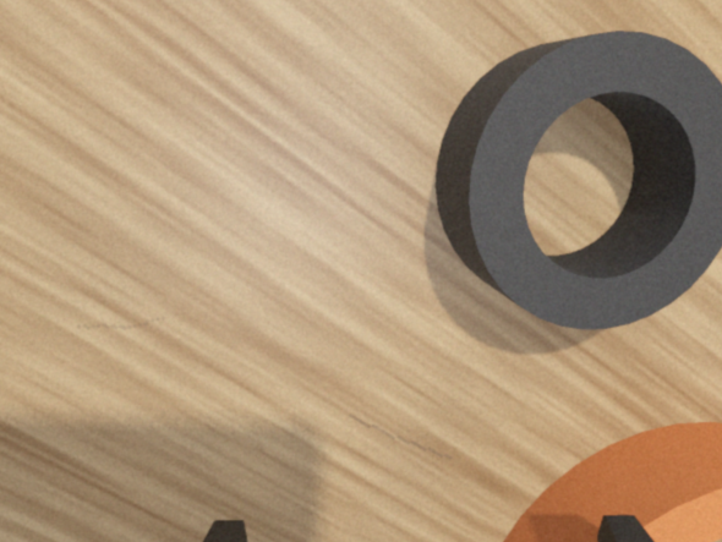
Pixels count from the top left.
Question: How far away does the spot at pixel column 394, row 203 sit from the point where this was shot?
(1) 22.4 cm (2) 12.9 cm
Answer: 2

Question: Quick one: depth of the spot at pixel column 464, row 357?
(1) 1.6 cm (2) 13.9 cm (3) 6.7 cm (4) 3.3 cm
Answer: 2

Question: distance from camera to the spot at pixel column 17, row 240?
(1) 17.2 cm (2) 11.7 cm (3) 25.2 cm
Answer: 2

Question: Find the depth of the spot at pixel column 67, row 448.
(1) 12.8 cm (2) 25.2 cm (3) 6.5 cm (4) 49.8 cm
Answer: 1

